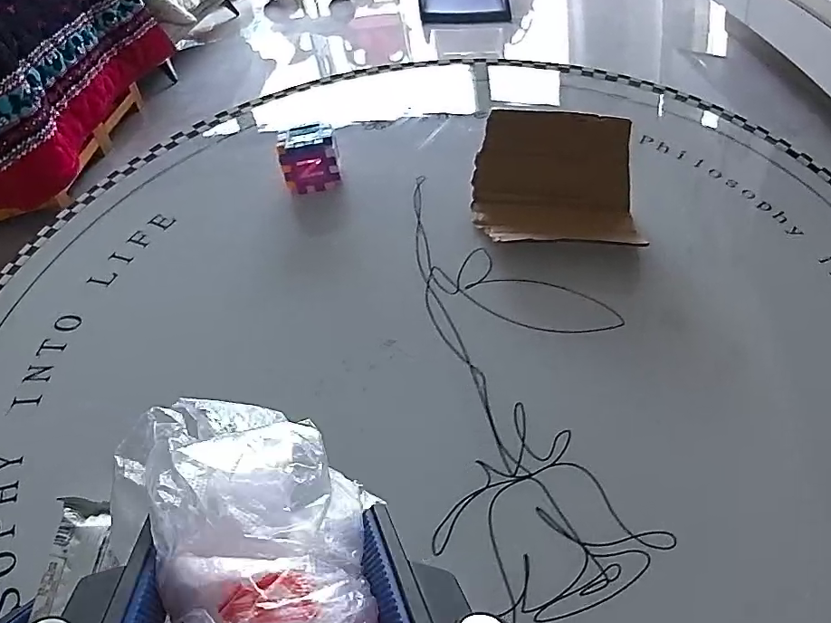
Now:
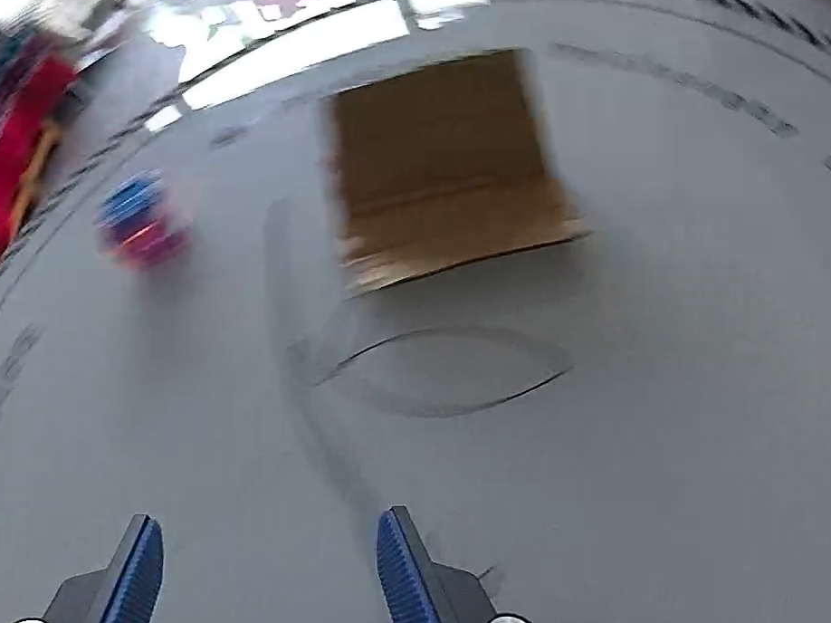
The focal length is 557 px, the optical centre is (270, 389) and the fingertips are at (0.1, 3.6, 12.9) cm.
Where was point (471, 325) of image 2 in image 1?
[560, 284]
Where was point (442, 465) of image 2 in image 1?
[535, 361]
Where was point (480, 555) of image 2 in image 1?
[557, 422]
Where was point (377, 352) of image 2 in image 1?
[496, 283]
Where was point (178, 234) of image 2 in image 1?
[337, 174]
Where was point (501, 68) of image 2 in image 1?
[618, 128]
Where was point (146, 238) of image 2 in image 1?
[311, 168]
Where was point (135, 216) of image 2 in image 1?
[305, 148]
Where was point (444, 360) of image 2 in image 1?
[539, 299]
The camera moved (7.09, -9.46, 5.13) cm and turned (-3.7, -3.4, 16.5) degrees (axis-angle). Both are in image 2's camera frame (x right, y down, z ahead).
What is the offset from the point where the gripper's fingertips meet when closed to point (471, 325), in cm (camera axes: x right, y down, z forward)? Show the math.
Match in image 1: (560, 284)
Lens distortion: too large to triangulate
Depth by eye ≈ 20.4 cm
Right of the camera ≈ 7.7 cm
Down from the camera ≈ -2.4 cm
Offset = (right, down, depth) - fingertips = (7.7, -2.4, 20.4) - (0.1, 3.6, 12.9) = (7.6, -6.0, 7.5) cm
Between the fingers? no
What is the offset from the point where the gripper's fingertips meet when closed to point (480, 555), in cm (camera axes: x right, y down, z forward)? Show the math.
Match in image 1: (557, 422)
Lens distortion: too large to triangulate
Depth by eye ≈ 16.5 cm
Right of the camera ≈ 6.8 cm
Down from the camera ≈ 5.4 cm
Offset = (right, down, depth) - fingertips = (6.8, 5.4, 16.5) - (0.1, 3.6, 12.9) = (6.7, 1.8, 3.6) cm
Between the fingers? no
